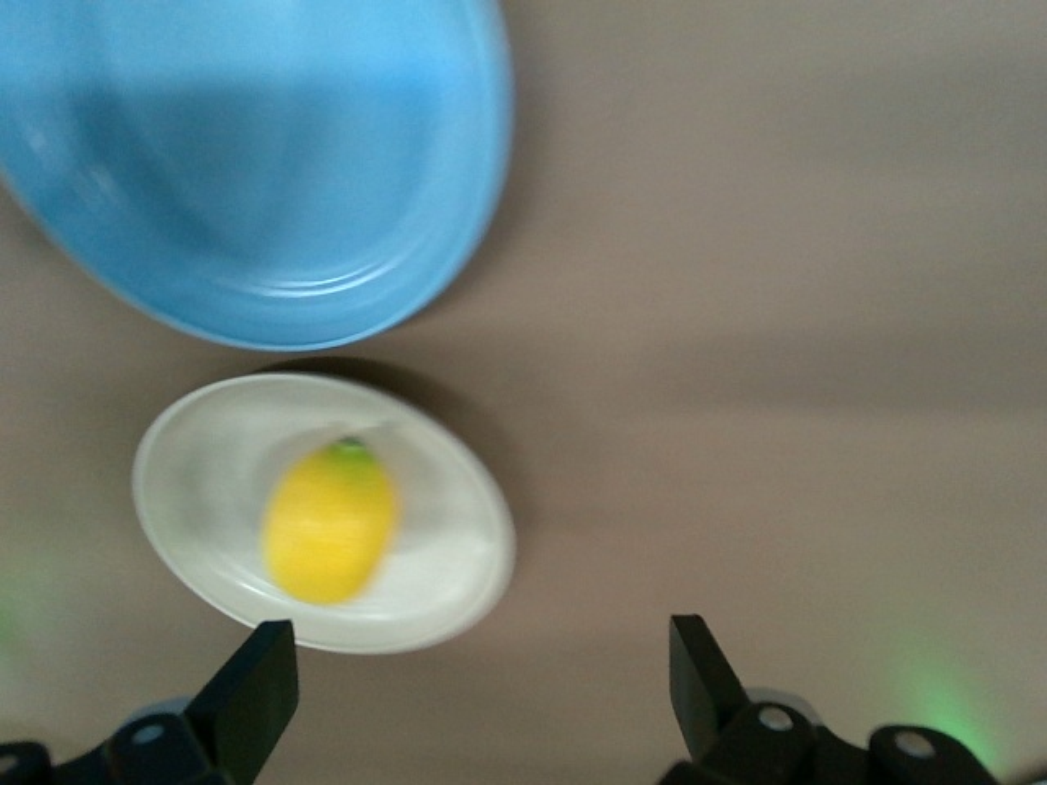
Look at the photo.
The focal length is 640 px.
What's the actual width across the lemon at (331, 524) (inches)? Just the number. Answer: 2.5
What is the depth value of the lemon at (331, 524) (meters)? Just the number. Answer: 0.311
